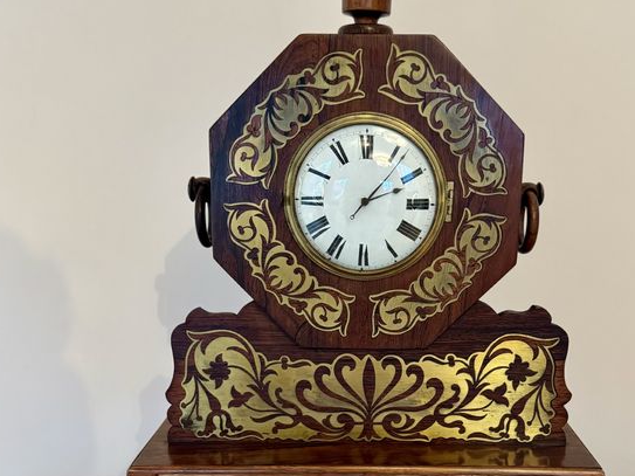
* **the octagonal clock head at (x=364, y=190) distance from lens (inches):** 26
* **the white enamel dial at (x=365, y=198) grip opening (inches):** 4
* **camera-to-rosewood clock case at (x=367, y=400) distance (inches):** 27
